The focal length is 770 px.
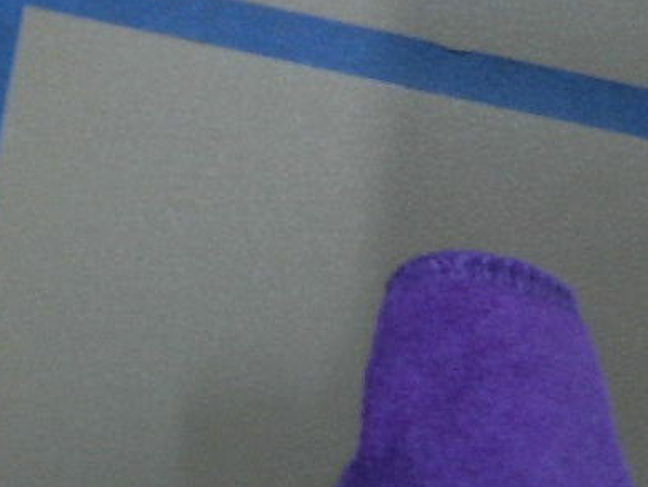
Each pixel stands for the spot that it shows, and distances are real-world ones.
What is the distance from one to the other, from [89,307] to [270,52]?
0.210ft

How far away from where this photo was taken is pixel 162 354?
16.3cm

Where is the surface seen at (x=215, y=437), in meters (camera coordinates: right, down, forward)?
(-0.022, 0.040, 0.162)

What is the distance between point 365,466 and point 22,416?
7.5 cm

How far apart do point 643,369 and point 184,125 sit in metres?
0.108

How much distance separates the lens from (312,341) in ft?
0.527

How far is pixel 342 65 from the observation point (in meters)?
0.159

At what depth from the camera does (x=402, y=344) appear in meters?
0.146

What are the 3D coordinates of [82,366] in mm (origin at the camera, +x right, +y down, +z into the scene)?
(-49, 25, 164)

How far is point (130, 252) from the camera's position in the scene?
0.535ft

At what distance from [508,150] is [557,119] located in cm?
1.2

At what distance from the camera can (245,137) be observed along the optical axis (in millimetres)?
161

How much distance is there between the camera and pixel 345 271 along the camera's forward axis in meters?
0.160

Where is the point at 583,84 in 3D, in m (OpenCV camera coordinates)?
(0.054, -0.033, 0.156)

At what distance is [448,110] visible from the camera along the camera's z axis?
15.8 centimetres

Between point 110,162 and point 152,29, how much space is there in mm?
28

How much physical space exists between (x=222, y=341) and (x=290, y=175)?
37 millimetres

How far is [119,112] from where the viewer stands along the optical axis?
16.3 cm
